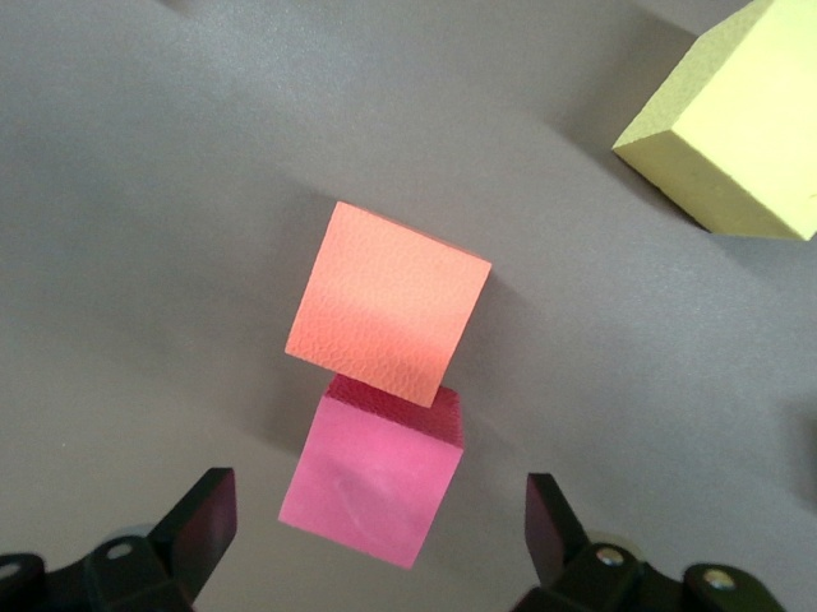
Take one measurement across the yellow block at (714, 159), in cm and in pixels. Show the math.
Real size ≈ 8.2 cm
Edges: (714, 27), (714, 231)
Size in the image = 231 - 27 = 204 px
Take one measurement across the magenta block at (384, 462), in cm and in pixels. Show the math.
Real size ≈ 5.9 cm
Edges: (309, 434), (447, 486)
Size in the image = √((447 - 309)² + (486 - 434)²) = 147 px
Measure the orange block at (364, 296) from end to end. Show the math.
Real size ≈ 5.9 cm
Edges: (310, 275), (461, 334)
Size in the image = √((461 - 310)² + (334 - 275)²) = 162 px
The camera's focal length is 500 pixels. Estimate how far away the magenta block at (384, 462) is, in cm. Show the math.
Depth = focal length × real size / size in the image = 500 × 5.9 / 147 = 20.1 cm
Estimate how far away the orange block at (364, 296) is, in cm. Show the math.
Depth = focal length × real size / size in the image = 500 × 5.9 / 162 = 18.2 cm
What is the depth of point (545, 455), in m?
0.254
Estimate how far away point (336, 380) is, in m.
0.207
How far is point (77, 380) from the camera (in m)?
0.257
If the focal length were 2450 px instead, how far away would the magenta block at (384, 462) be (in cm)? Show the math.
Depth = focal length × real size / size in the image = 2450 × 5.9 / 147 = 98.3 cm
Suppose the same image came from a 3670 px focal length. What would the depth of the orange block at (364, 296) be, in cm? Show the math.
Depth = focal length × real size / size in the image = 3670 × 5.9 / 162 = 133.7 cm
